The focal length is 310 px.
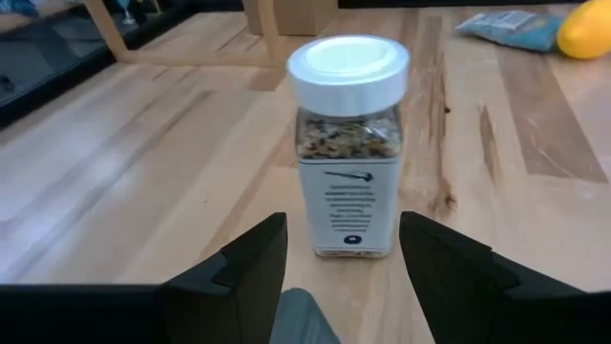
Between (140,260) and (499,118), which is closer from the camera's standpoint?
(140,260)

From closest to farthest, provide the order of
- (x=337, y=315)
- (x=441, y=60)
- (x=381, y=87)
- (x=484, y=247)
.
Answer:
1. (x=484, y=247)
2. (x=381, y=87)
3. (x=337, y=315)
4. (x=441, y=60)

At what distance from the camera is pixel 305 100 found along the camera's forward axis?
11.5cm

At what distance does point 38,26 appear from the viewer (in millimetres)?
949

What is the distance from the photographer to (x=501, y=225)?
0.600ft

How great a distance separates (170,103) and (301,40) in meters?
0.204

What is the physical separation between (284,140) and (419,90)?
146 mm

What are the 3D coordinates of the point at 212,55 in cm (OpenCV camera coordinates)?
(-12.8, -16.0, 41.1)

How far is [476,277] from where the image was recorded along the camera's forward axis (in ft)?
0.205

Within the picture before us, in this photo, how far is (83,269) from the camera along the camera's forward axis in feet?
0.633

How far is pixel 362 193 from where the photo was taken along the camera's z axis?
0.136 metres

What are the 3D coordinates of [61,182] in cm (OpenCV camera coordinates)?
(-21.1, 0.5, 26.1)

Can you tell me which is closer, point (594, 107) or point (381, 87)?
point (381, 87)

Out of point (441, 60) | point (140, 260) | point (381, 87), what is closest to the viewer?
point (381, 87)

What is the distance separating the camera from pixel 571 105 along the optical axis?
26.0 centimetres

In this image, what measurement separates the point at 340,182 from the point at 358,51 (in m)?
0.053

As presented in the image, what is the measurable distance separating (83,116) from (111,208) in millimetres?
181

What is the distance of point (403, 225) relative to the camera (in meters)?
0.101

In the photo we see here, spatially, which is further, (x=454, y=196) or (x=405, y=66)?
(x=454, y=196)

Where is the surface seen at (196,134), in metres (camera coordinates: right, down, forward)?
(-0.106, -0.039, 0.291)

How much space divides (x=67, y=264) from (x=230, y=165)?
0.412 ft

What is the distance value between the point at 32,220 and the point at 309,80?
9.87 inches

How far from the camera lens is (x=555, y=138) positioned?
9.15 inches
